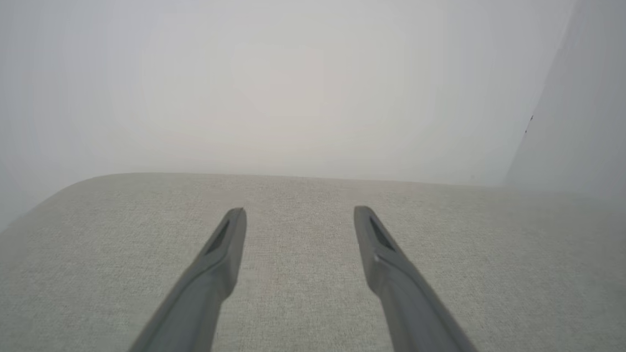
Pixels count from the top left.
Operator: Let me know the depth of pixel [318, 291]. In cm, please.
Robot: 25.8
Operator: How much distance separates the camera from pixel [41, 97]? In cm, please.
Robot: 53.1
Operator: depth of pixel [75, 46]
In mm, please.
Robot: 507
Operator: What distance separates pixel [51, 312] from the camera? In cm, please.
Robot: 21.5
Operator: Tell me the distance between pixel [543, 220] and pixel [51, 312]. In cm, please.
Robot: 62.8
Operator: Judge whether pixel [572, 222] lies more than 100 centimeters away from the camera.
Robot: no
